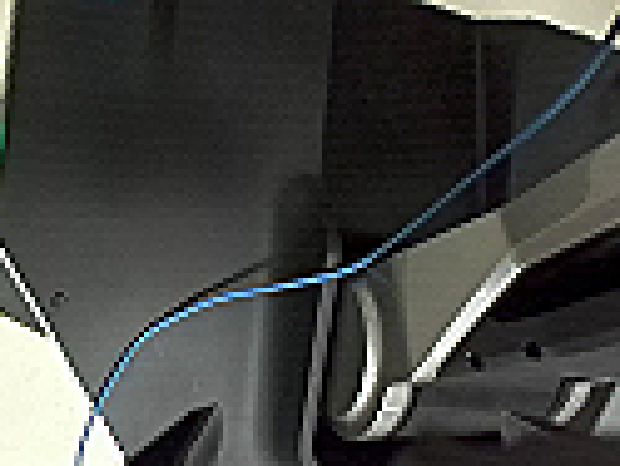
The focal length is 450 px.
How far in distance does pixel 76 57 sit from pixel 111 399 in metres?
0.244

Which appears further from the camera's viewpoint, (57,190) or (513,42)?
(513,42)

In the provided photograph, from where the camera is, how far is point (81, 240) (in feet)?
1.023

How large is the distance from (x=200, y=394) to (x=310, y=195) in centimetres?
17.4

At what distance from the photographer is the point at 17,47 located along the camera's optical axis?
0.291m

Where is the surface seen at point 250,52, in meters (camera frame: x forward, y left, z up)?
(0.348, 0.047, 0.141)

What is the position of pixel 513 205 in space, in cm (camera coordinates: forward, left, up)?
(22.5, -9.9, 1.3)

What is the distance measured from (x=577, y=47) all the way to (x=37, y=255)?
1.745 feet

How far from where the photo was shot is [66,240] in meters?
0.308

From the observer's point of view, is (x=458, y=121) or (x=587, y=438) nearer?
(x=587, y=438)

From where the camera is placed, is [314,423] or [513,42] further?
[513,42]

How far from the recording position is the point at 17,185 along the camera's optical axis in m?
0.296

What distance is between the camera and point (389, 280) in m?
0.304

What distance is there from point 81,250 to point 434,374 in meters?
0.249

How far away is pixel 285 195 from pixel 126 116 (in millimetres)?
132

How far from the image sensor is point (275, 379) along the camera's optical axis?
0.334m

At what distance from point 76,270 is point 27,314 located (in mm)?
46

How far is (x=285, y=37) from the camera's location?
1.167 ft

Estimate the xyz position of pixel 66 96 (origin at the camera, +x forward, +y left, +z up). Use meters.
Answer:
(0.305, 0.170, 0.096)

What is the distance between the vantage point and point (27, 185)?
299mm

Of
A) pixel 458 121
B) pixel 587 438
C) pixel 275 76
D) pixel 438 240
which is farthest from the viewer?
pixel 458 121

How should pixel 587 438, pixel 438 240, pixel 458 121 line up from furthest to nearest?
pixel 458 121 → pixel 438 240 → pixel 587 438

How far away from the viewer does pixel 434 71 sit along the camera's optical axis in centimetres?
45.8
